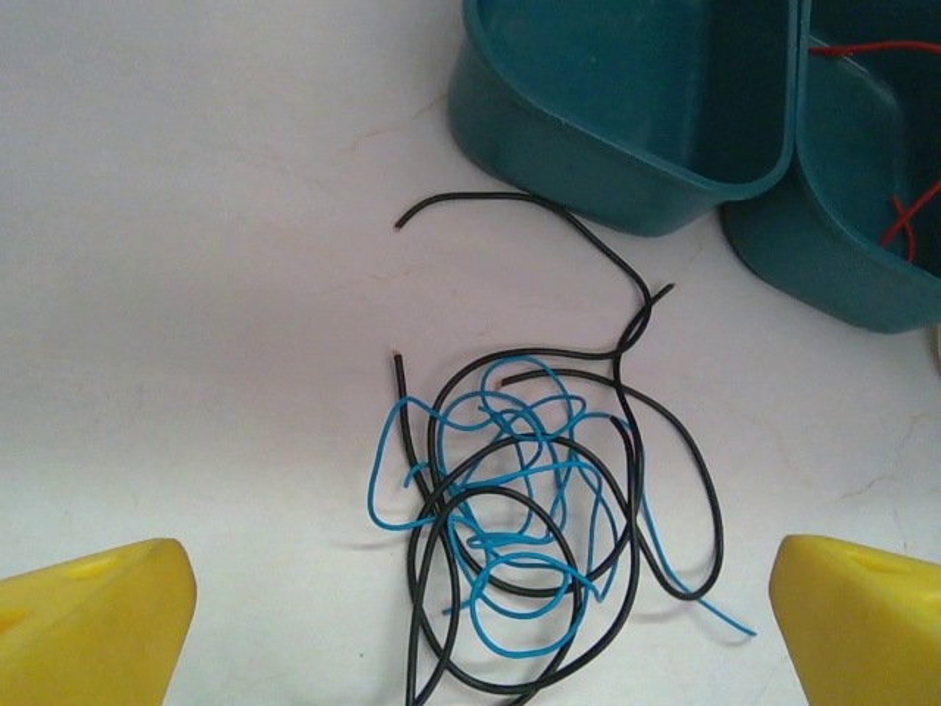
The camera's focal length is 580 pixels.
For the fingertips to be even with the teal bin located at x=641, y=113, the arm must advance 29 cm.
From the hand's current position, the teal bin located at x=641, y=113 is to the right.
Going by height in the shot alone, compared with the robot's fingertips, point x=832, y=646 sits lower.
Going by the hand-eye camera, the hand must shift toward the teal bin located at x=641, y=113 up.
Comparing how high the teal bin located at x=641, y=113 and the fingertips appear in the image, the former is higher.
